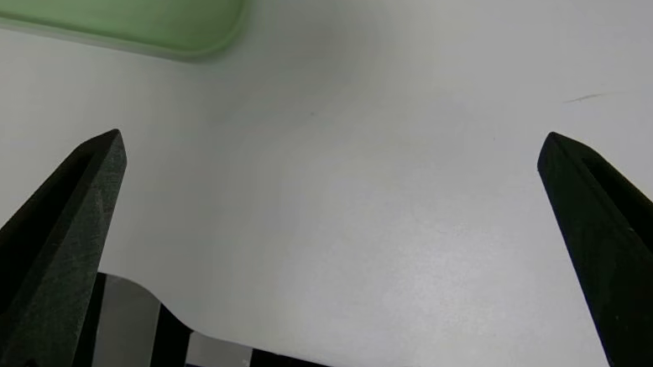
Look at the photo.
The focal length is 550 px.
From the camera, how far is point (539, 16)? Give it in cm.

31.6 centimeters.

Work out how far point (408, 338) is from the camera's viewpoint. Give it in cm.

33.6 centimeters.

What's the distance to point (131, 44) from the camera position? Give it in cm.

32.2 centimeters.

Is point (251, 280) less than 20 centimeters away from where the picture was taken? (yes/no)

No.

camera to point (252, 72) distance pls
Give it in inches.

12.8 inches.

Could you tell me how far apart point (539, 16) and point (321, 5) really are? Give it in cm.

12.4 centimeters.

